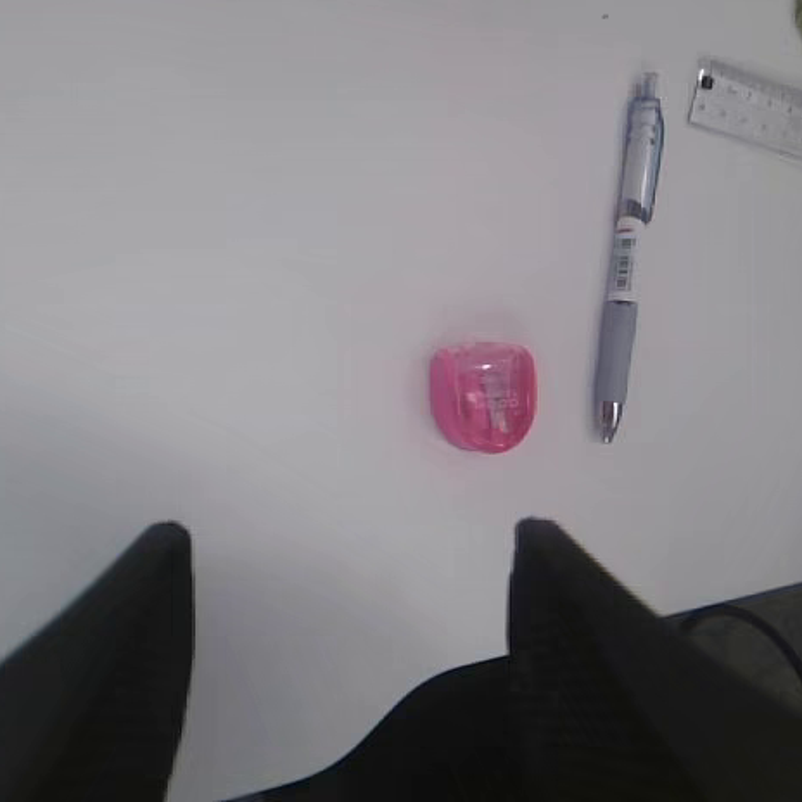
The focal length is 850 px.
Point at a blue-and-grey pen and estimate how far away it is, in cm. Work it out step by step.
Position in the image: (645, 120)
Edges: (605, 441), (652, 73)
Size in pixels = sqrt((652 - 605)^2 + (441 - 73)^2) = 371 px
Physical size ≈ 15.1 cm
Depth = focal length * physical size / size in pixels = 850 * 15.1 / 371 = 34.6 cm
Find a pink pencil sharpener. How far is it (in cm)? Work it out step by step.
Position in the image: (481, 382)
Edges: (483, 343), (483, 451)
Size in pixels = 451 - 343 = 108 px
Physical size ≈ 4.0 cm
Depth = focal length * physical size / size in pixels = 850 * 4.0 / 108 = 31.5 cm
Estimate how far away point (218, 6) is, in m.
0.30
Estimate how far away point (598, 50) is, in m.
0.35
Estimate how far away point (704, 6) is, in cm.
36.1
